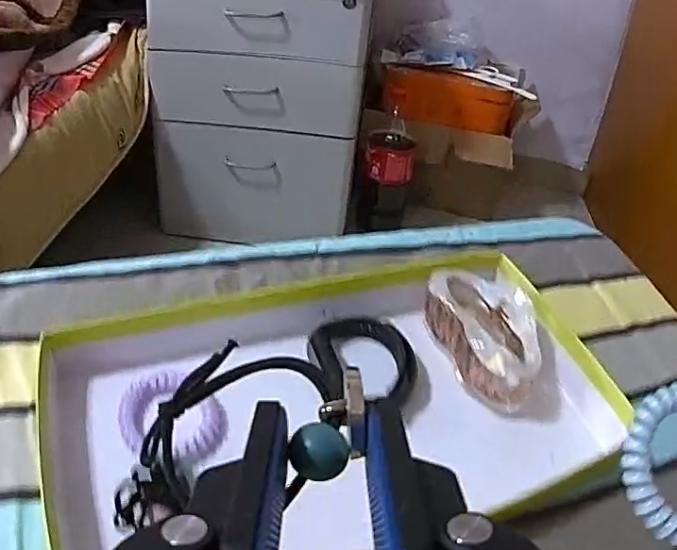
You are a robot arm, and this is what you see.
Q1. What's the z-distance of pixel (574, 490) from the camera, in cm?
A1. about 27.0 centimetres

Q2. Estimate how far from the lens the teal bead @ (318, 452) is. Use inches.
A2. about 4.5 inches

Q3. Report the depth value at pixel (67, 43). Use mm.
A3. about 904 millimetres

